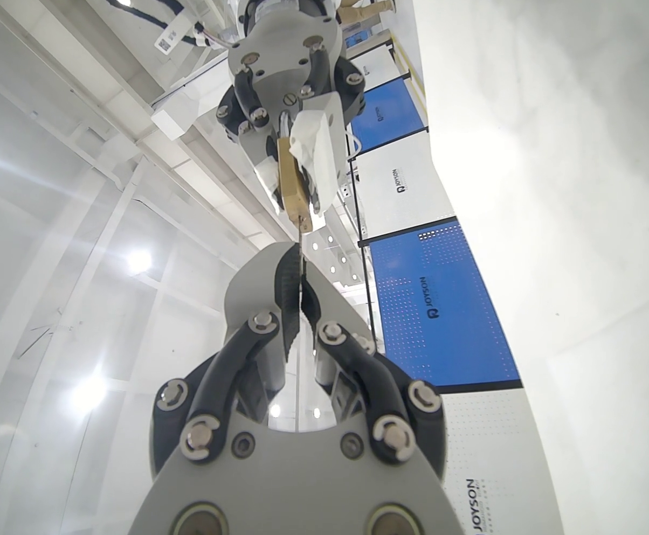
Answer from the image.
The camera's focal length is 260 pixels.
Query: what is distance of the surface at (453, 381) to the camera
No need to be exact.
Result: 1.9 m
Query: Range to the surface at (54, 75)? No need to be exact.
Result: 2.7 m
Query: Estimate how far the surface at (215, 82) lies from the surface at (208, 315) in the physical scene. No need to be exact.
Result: 4.0 m
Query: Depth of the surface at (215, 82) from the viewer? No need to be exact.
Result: 4.0 m
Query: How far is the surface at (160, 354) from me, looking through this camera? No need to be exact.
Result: 3.8 m
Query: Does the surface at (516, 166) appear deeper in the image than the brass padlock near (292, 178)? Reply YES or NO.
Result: YES
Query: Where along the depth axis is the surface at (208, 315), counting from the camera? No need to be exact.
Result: 4.7 m
